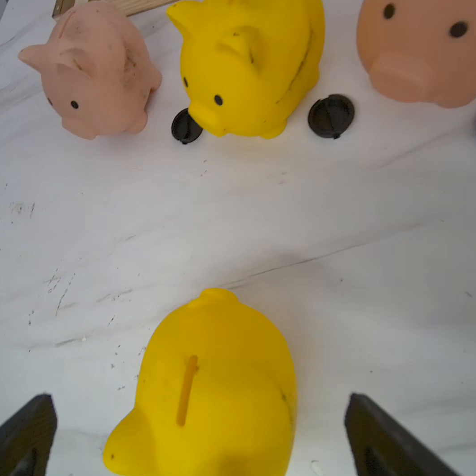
Query: The yellow piggy bank at [254, 31]: still ahead of the fingertips after they advance 300 millimetres in the direction they face?
[A] Yes [B] No
Result: B
Query: To point the jaws dead-on at the yellow piggy bank at [254, 31], how much should they move horizontally and vertically in the gripper's own frame?
[A] left by 33 millimetres / down by 114 millimetres [B] left by 33 millimetres / up by 114 millimetres [C] right by 33 millimetres / up by 114 millimetres [D] right by 33 millimetres / down by 114 millimetres
Result: C
